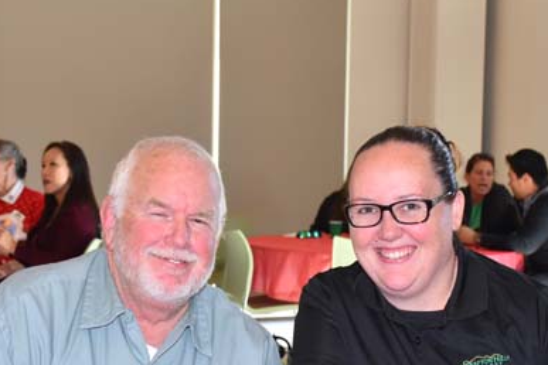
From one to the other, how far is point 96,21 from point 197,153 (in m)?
6.64

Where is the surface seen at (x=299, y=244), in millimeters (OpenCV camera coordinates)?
(165, 400, 6470)

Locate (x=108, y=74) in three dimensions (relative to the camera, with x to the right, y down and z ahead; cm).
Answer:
(-141, -92, 855)

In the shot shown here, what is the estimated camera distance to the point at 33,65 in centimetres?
828

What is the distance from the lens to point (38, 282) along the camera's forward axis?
6.73ft

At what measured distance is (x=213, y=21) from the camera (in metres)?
9.00

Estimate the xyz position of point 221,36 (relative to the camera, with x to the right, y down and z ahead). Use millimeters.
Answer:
(-469, -1305, 9033)

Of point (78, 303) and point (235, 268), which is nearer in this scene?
point (78, 303)

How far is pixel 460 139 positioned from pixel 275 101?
173 centimetres

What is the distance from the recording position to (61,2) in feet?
27.5

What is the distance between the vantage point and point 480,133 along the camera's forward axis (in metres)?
9.23

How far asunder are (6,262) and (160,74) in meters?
3.39

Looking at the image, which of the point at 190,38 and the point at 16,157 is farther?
the point at 190,38

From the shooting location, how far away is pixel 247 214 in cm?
916

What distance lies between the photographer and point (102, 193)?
8611 millimetres

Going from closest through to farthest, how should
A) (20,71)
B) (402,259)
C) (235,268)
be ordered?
(402,259) < (235,268) < (20,71)

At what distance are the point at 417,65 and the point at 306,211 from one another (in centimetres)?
175

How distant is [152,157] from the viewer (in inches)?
83.1

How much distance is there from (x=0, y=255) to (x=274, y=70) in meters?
4.06

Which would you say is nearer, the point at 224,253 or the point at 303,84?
the point at 224,253

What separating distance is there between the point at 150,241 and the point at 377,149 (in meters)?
0.50

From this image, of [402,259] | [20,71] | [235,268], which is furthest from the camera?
[20,71]

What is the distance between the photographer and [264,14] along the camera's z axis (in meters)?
9.20
